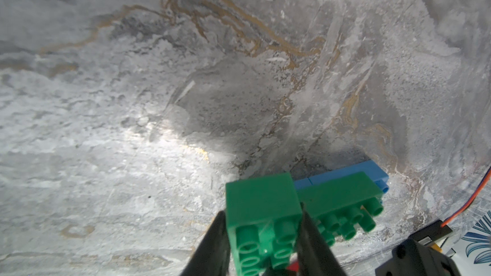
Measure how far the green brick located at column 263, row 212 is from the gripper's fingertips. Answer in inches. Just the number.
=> 0.5
